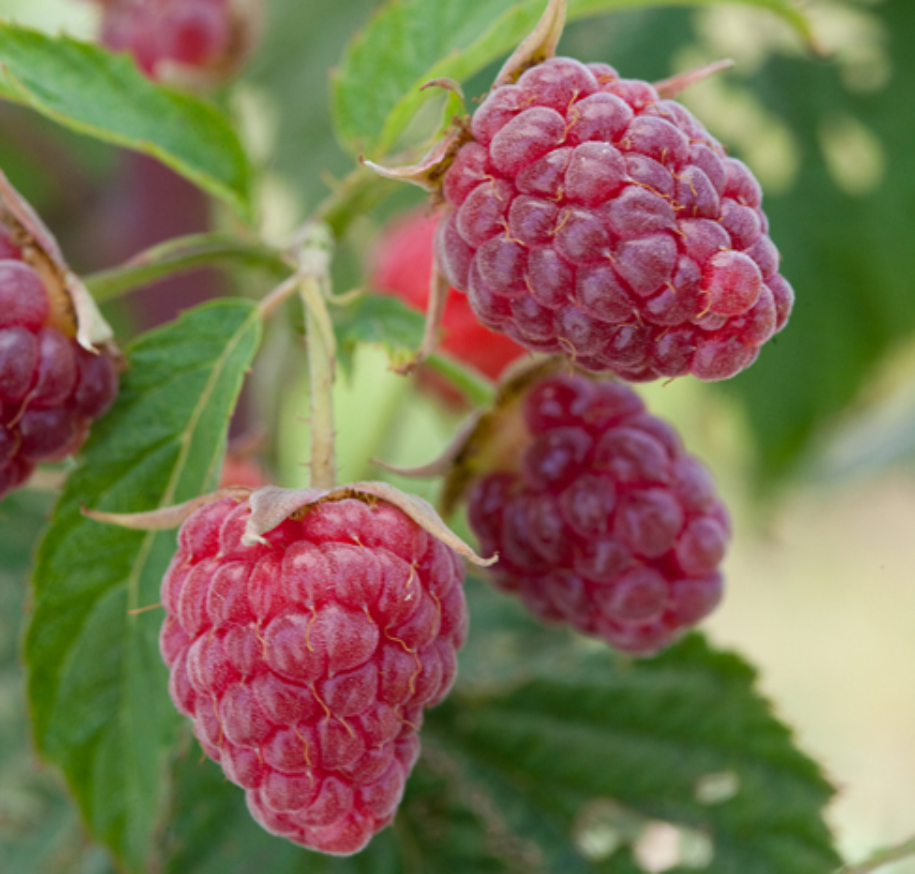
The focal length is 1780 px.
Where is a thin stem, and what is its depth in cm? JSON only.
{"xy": [319, 353], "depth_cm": 13.2}
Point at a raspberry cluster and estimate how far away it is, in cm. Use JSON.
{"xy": [610, 227], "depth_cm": 12.1}
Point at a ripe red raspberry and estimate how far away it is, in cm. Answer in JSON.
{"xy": [314, 657], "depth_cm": 12.1}
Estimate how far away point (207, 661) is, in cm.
12.2
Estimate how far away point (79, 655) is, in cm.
13.8
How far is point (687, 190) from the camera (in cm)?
12.1
